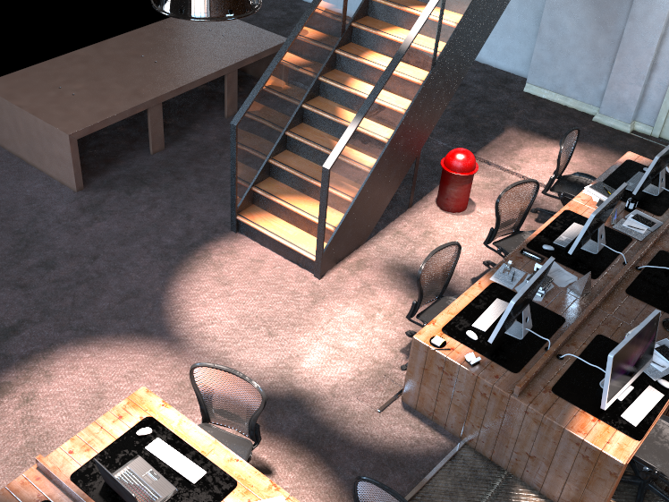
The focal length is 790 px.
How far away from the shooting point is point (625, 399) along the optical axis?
587cm

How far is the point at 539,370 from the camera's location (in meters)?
5.99

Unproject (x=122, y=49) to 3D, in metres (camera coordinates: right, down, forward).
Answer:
(-2.71, -2.57, 10.01)

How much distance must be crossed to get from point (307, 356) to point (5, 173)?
439cm

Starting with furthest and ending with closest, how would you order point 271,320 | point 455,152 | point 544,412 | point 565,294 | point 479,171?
point 479,171 > point 455,152 > point 271,320 > point 565,294 > point 544,412

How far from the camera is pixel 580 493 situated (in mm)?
5791

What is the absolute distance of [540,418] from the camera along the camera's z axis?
5719 mm

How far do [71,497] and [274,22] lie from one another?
9.68 metres

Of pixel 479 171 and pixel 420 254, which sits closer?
pixel 420 254

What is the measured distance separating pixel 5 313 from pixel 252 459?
2.78 meters

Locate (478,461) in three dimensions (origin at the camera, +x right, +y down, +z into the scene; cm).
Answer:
(112, 164, 625)

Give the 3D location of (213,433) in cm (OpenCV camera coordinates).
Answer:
(-87, 131, 567)

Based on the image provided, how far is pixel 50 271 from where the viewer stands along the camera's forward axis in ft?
25.0

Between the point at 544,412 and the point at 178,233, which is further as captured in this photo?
the point at 178,233

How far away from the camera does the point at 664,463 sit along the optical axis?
5.79m

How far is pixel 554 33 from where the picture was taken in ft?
35.9

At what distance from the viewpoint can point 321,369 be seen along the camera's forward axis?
6877 millimetres

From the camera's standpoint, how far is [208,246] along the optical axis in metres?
8.11

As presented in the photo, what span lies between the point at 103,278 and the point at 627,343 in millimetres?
4728

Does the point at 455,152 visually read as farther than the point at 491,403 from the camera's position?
Yes

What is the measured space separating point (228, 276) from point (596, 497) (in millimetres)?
3847

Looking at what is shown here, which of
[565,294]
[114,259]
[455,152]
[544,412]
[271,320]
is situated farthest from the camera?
[455,152]

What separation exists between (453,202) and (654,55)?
357 centimetres
